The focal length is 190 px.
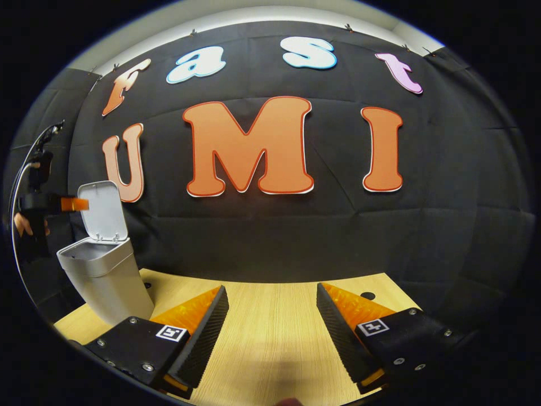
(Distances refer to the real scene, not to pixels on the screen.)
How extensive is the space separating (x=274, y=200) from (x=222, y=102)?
36.8 cm

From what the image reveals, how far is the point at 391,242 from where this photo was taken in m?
0.56

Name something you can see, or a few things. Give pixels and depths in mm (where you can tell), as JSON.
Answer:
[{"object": "wooden table", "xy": [270, 316], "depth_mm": 464}, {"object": "bin", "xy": [103, 282]}]

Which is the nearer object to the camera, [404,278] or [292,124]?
[292,124]

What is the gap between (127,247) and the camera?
0.36 meters

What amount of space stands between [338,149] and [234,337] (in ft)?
2.22

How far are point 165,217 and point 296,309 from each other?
566mm

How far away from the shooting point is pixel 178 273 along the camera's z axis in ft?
2.03

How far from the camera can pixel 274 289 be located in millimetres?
598

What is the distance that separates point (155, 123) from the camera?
1.504 feet

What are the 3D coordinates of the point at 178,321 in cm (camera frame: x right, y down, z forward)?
(-5.6, 8.2, 7.8)

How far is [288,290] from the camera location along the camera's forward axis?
593 millimetres

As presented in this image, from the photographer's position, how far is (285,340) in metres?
0.36

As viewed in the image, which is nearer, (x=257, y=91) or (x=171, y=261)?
(x=257, y=91)

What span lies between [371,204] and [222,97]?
59.0cm

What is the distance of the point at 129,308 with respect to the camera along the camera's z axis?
27.9cm

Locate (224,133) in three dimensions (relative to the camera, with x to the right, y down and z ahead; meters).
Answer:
(-0.128, -0.223, 0.464)
